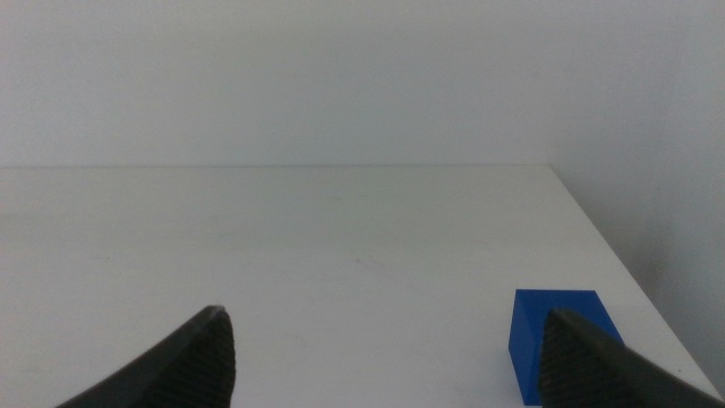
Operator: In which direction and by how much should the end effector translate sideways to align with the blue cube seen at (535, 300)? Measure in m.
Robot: 0.099 m right
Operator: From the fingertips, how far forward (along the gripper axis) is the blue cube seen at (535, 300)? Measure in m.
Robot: 0.178 m
